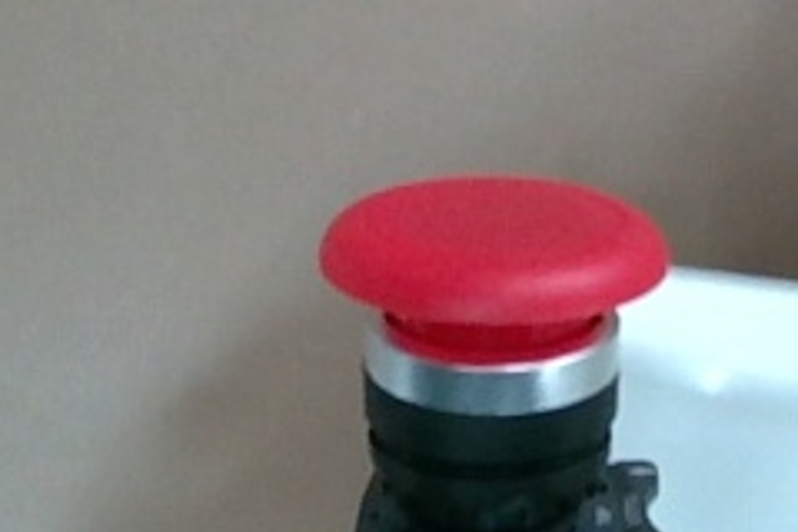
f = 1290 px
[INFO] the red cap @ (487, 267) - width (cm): 3.8
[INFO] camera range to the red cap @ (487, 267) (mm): 138
